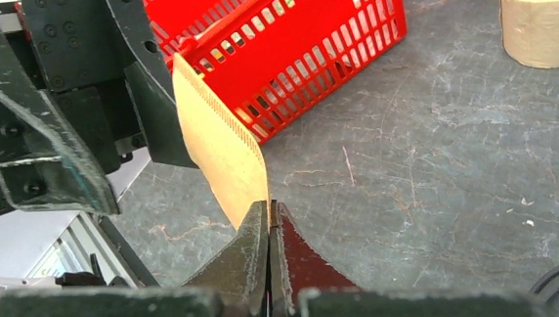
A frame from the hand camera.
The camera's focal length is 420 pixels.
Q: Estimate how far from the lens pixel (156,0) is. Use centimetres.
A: Approximately 72.3 centimetres.
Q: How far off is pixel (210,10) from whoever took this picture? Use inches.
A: Somewhere near 30.4 inches.
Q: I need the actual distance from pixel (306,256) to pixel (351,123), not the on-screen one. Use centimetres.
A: Just about 54.8 centimetres.
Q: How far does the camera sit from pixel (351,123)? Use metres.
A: 0.627 metres or so.
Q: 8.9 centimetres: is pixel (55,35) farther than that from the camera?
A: yes
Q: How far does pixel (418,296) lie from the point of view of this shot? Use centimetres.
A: Maybe 3.4 centimetres.
